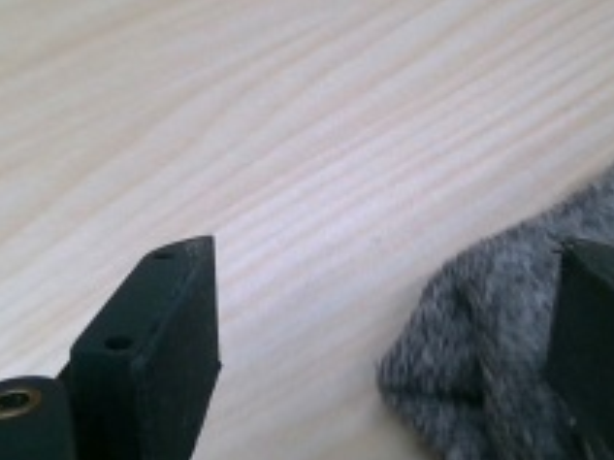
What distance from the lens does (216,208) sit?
0.190 m

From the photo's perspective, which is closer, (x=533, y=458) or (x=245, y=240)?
(x=533, y=458)

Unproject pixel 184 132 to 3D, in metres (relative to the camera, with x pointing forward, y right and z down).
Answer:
(0.205, -0.039, -0.031)

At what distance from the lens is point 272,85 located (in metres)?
0.215

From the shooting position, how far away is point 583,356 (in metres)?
0.091

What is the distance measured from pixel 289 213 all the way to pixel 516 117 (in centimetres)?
8.3

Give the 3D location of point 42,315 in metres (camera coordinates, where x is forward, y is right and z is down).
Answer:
(0.172, -0.071, 0.023)

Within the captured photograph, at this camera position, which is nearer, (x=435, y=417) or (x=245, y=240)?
(x=435, y=417)

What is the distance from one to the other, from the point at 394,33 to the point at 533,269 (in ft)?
0.402

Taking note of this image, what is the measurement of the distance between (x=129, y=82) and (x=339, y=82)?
7.1 cm

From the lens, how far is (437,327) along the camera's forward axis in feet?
0.483

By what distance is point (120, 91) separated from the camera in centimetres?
21.5

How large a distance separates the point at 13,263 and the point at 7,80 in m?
0.073

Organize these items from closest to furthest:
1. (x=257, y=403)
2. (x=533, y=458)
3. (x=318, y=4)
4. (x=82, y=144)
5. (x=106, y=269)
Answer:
(x=533, y=458) → (x=257, y=403) → (x=106, y=269) → (x=82, y=144) → (x=318, y=4)

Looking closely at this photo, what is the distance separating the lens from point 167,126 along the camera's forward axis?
207mm

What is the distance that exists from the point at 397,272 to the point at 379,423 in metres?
0.043

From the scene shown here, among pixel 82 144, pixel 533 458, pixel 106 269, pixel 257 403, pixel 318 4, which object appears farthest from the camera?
pixel 318 4

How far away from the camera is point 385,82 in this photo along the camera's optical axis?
0.216 m

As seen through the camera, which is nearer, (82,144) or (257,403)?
(257,403)

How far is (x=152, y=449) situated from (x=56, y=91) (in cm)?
17.2

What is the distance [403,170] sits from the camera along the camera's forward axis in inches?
7.73

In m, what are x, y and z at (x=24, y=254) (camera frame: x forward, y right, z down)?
(0.182, -0.080, 0.007)

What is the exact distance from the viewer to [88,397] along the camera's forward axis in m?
0.072
